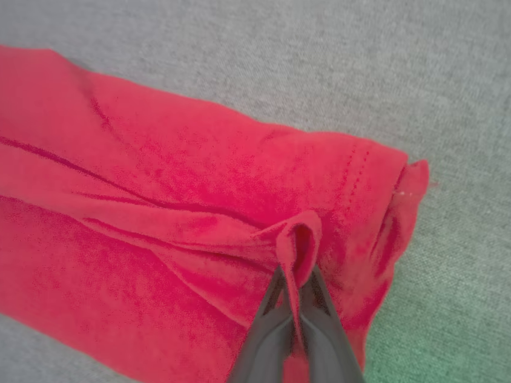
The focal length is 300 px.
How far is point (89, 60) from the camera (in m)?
0.145
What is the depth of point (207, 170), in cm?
11.7
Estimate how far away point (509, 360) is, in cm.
10.0
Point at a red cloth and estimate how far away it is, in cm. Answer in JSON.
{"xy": [114, 204], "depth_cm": 11.7}
